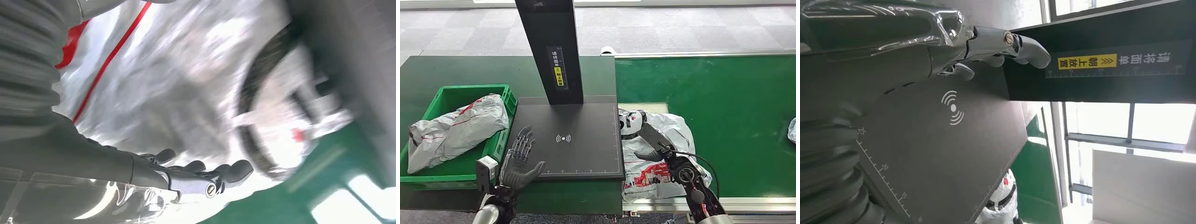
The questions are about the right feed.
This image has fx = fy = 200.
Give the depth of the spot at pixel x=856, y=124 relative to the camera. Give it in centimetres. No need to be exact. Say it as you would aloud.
Nineteen centimetres.
